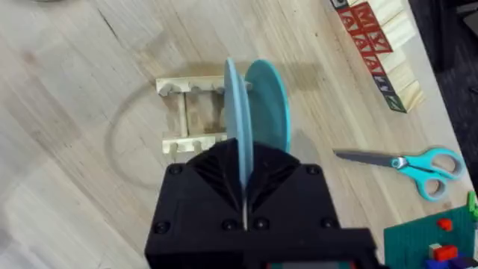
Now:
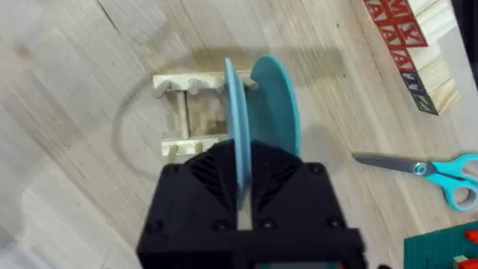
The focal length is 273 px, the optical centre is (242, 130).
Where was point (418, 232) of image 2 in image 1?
[396, 222]
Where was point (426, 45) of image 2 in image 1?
[391, 50]
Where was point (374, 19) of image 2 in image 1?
[347, 29]
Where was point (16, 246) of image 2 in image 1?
[13, 246]
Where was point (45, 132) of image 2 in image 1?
[48, 134]
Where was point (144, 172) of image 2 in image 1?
[140, 171]
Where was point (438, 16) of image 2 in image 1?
[400, 26]
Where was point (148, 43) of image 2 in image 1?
[146, 50]
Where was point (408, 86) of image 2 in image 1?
[380, 88]
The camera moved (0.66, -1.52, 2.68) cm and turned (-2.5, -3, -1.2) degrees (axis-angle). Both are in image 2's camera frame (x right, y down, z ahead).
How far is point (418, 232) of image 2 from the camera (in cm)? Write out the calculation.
Match in image 1: (396, 222)
Lens distortion: small
With the camera's turn undone = (396, 222) rotated by (2.5, 3, 1.2) degrees = (411, 215)
Parallax in y = 215 - 232 = -17 px
Pixels from centre = 215 - 130 = 85 px
Depth = (focal length * move down - pixels from centre * move ahead) / parallax = (273 * (-1.52) - 85 * 2.68) / (-17) = (-414.96 - 227.8) / (-17) = -642.76 / (-17) = 37.8 cm
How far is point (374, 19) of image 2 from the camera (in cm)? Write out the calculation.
Match in image 1: (347, 29)
Lens distortion: small
With the camera's turn undone = (347, 29) rotated by (2.5, 3, 1.2) degrees = (368, 15)
Parallax in x = 368 - 374 = -6 px, too small to triangulate
Estimated depth ≈ 28.6 cm
